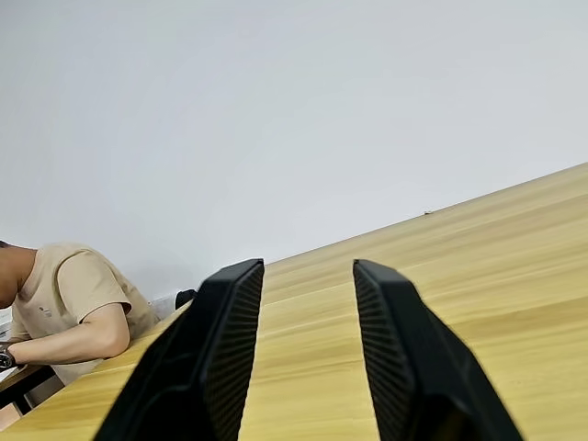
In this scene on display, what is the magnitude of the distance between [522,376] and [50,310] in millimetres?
886

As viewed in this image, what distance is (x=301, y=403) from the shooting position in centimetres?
24.7

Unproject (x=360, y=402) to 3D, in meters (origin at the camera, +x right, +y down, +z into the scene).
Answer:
(0.050, 0.133, 0.226)

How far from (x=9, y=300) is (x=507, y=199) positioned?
1.151m

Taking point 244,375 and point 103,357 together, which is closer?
point 244,375

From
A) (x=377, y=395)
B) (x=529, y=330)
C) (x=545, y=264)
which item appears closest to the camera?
(x=377, y=395)

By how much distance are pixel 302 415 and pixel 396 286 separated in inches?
8.40

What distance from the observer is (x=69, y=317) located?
65.8 cm

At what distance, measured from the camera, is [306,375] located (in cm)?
28.2

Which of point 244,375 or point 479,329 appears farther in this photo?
point 479,329

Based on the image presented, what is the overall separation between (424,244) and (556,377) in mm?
337

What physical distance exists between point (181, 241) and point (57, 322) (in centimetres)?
35.1

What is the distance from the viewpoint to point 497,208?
1.794 ft

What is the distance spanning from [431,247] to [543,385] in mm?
322

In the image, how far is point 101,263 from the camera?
693 mm

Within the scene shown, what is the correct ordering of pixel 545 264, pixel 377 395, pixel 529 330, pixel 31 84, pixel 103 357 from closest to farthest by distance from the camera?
1. pixel 377 395
2. pixel 529 330
3. pixel 545 264
4. pixel 103 357
5. pixel 31 84

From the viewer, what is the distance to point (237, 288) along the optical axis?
0.071m

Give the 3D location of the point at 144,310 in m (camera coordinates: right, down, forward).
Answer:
(-0.396, 0.182, 0.719)

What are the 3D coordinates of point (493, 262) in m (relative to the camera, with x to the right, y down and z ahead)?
(0.251, 0.029, 0.358)

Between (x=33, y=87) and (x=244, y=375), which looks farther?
(x=33, y=87)

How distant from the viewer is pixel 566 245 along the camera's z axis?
1.095ft

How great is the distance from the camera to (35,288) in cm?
66.9

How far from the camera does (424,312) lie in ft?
0.209
